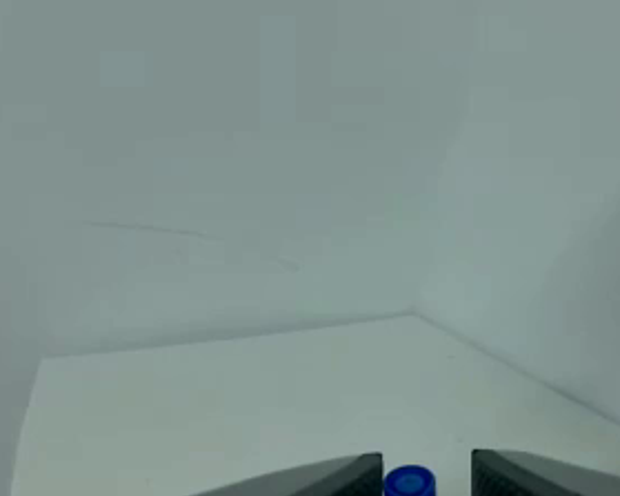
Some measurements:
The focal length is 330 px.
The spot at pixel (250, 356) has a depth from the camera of 43 cm.
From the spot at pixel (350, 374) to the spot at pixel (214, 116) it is 36 cm.
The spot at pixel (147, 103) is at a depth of 39 cm.
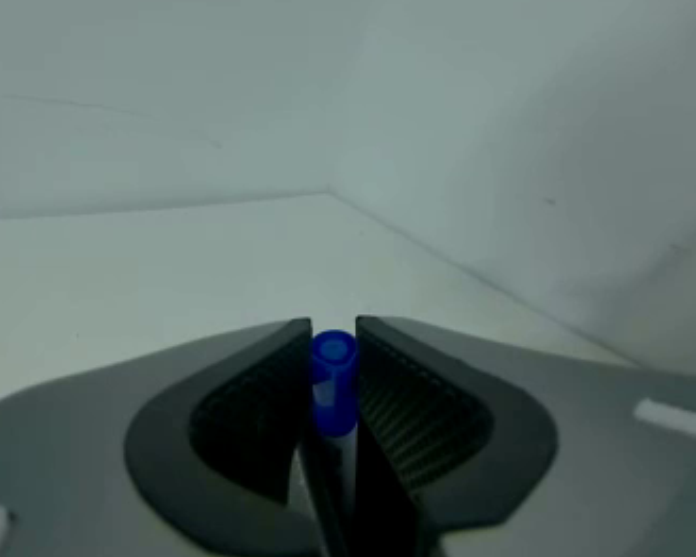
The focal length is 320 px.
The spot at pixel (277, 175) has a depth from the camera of 57 cm.
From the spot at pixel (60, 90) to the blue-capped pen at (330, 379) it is 44 cm.
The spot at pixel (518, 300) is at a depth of 48 cm.
